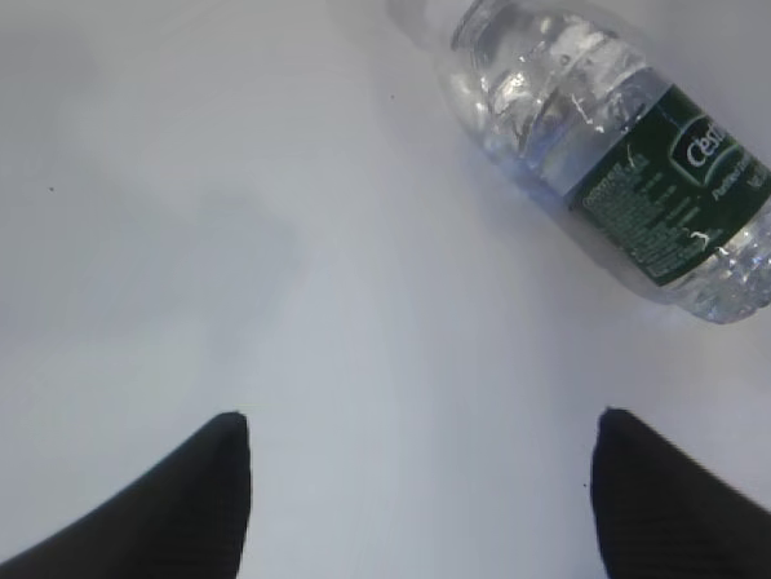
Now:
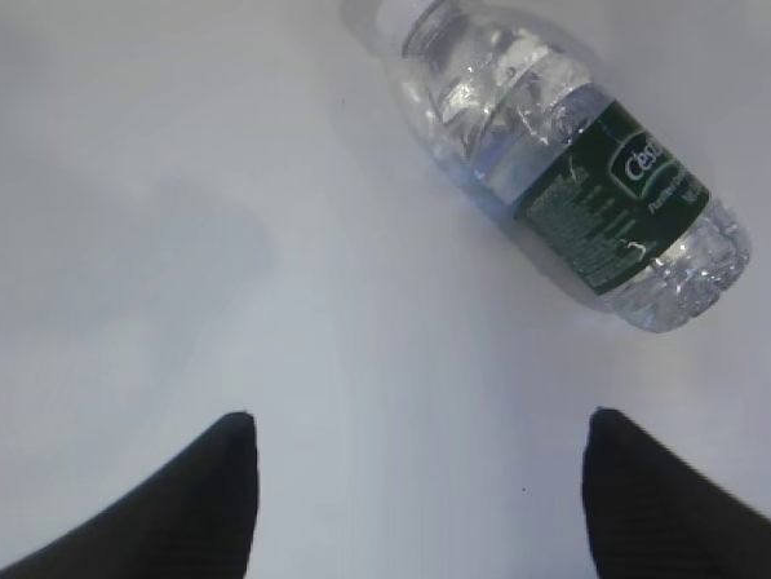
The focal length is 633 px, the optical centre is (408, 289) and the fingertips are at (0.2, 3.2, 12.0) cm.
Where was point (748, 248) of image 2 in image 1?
out of view
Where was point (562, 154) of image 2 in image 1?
[619, 142]
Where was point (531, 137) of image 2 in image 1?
[586, 125]
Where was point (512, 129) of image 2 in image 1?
[565, 117]
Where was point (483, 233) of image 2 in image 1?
[536, 225]
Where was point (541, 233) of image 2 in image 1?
[598, 223]
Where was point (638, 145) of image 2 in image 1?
[700, 130]
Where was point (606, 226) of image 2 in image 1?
[667, 215]
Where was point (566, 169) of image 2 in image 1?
[624, 157]
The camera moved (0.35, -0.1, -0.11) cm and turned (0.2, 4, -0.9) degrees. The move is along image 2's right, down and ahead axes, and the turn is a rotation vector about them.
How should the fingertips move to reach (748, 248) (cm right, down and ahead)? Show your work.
In image 1: out of view, so can't triangulate
Estimated depth: about 24.7 cm
Right of the camera: about 13.1 cm
Down from the camera: about -1.6 cm
Offset = (right, down, depth) - fingertips = (13.1, -1.6, 24.7) - (0.2, 3.2, 12.0) = (12.9, -4.8, 12.7) cm
Would closing now pinch that exact spot? no
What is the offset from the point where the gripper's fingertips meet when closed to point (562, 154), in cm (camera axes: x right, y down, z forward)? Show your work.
In image 1: (619, 142)
Lens distortion: small, but the point shifts too little to triangulate reliably
Estimated depth: about 23.9 cm
Right of the camera = (x - centre x) * depth / focal length = (562 - 408) * 23.9 / 633 = 5.8 cm
Down from the camera = (y - centre y) * depth / focal length = (154 - 289) * 23.9 / 633 = -5.1 cm
Offset = (right, down, depth) - fingertips = (5.8, -5.1, 23.9) - (0.2, 3.2, 12.0) = (5.6, -8.3, 11.9) cm
Would closing now pinch that exact spot? no
